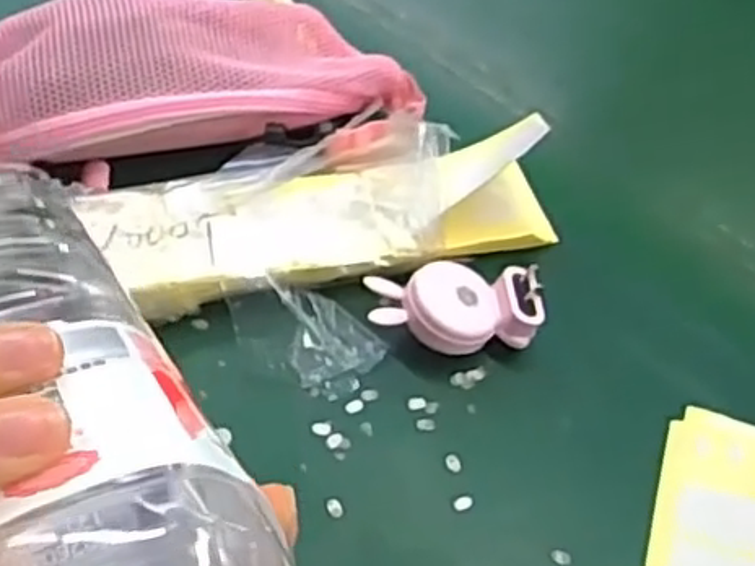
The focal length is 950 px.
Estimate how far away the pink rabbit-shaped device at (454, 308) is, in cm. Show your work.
Endpoints: (368, 313), (546, 313)
Actual span ≈ 9.7 cm
Span in pixels = 546 - 368 = 178 px
Distance from the camera = focal length · actual span / span in pixels = 950 · 9.7 / 178 = 51.8 cm
